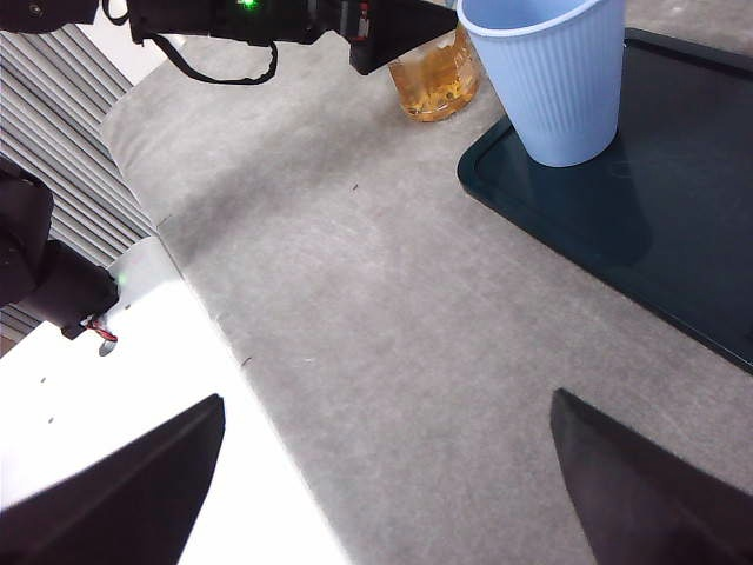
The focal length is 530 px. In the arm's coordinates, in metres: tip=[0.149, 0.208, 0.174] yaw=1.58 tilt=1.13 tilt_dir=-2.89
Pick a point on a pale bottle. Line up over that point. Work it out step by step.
Pale bottle: at (433, 80)
Spot straight below the gripper: (547, 555)
Gap right in the image ≈ -0.010 m
Gap up in the image ≈ 0.303 m
Image right, in the arm's axes = (cos(yaw), sin(yaw)) = (cos(1.58), sin(1.58)) = (-0.009, 1.000)
Image up, in the arm's axes = (-sin(yaw), cos(yaw)) = (-1.000, -0.009)
Move = gap right · image right + gap up · image up = -0.010 · (-0.009, 1.000) + 0.303 · (-1.000, -0.009) = (-0.303, -0.013) m
Target = tip + move = (0.149, 0.208) + (-0.303, -0.013) = (-0.154, 0.195) m
Distance to move = √((-0.303)² + (-0.013)²) = 0.303 m
Lined up before the move (within 0.02 m)? 0.303 ≥ 0.02, so no
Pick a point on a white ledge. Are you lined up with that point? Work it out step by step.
White ledge: at (142, 389)
Spot straight below the gripper: (547, 555)
Gap right in the image ≈ -0.270 m
Gap up in the image ≈ 0.134 m
Image right, in the arm's axes = (cos(yaw), sin(yaw)) = (cos(1.58), sin(1.58)) = (-0.009, 1.000)
Image up, in the arm's axes = (-sin(yaw), cos(yaw)) = (-1.000, -0.009)
Move = gap right · image right + gap up · image up = -0.270 · (-0.009, 1.000) + 0.134 · (-1.000, -0.009) = (-0.132, -0.271) m
Target = tip + move = (0.149, 0.208) + (-0.132, -0.271) = (0.017, -0.063) m
Distance to move = √((-0.132)² + (-0.271)²) = 0.301 m
Lined up (within 0.02 m)? 0.301 ≥ 0.02, so no
